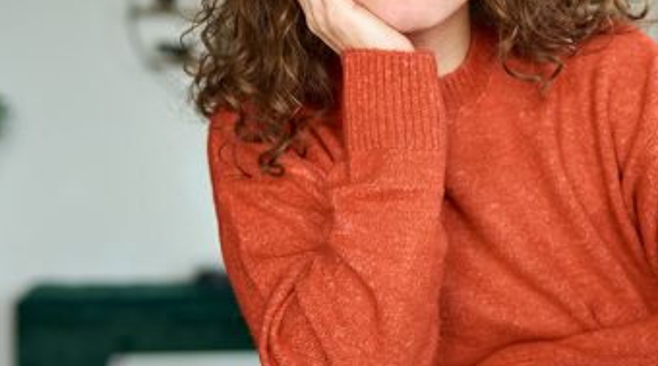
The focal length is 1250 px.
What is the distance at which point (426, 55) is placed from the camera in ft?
3.78

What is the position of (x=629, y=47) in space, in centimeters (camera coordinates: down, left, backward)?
(-14, -32, -129)

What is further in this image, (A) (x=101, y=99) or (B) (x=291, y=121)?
(A) (x=101, y=99)

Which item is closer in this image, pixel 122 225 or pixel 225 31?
pixel 225 31

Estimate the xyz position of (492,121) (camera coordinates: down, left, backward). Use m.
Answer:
(-0.06, -0.17, -1.29)

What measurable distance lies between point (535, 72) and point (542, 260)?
20cm

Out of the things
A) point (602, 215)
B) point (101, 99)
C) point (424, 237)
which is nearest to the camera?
point (424, 237)

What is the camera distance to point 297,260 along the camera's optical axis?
1172 mm

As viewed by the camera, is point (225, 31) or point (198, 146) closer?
point (225, 31)

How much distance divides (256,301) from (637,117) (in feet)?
1.38

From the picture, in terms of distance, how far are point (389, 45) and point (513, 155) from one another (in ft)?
0.67

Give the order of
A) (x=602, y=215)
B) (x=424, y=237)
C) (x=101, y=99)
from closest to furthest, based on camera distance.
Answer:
(x=424, y=237)
(x=602, y=215)
(x=101, y=99)

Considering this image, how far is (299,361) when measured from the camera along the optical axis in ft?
3.48

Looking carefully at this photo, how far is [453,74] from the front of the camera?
4.35 feet

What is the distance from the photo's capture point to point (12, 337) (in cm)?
455

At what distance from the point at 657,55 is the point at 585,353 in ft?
1.14

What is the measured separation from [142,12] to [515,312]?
3405 millimetres

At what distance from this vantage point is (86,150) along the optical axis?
14.9 ft

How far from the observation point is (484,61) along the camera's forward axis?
4.36ft

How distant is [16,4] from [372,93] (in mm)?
3570

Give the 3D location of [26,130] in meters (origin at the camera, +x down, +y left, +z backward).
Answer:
(-0.18, 1.06, -4.52)

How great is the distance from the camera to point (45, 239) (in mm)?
4547

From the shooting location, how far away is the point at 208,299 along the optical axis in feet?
13.7
